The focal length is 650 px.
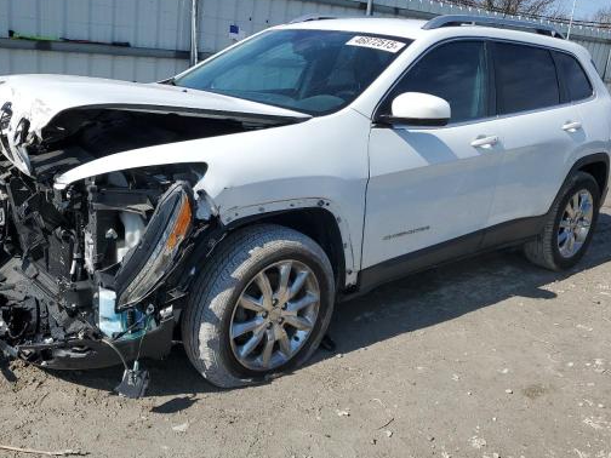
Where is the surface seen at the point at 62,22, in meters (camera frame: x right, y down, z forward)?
(-3.12, -2.65, 8.20)

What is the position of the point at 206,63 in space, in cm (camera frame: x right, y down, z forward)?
(-72, -121, 472)

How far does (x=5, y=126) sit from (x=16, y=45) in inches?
219

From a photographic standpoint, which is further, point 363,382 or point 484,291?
point 484,291

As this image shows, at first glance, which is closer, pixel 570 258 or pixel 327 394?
pixel 327 394

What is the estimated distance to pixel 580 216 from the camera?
5.57 meters

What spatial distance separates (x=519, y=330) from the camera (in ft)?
14.5

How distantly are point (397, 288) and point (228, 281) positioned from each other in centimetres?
212

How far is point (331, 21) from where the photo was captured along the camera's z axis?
4.51 m

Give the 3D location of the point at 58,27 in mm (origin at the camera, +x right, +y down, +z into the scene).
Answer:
(-3162, -2587, 8196)

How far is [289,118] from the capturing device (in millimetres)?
3354

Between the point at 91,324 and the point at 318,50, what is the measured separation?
7.45 ft

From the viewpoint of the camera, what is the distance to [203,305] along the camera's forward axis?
304 cm

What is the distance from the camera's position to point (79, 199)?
277cm

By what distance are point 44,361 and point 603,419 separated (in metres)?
2.78

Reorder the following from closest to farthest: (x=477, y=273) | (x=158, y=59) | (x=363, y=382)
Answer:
(x=363, y=382), (x=477, y=273), (x=158, y=59)

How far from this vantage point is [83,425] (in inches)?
115

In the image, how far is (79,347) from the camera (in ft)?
9.31

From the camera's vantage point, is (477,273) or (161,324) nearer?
(161,324)

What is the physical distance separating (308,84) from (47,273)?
1826 millimetres

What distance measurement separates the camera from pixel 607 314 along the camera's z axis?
15.9 feet

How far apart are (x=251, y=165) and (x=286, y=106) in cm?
72

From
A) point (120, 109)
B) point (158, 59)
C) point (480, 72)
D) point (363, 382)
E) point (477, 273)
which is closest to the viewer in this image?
point (120, 109)
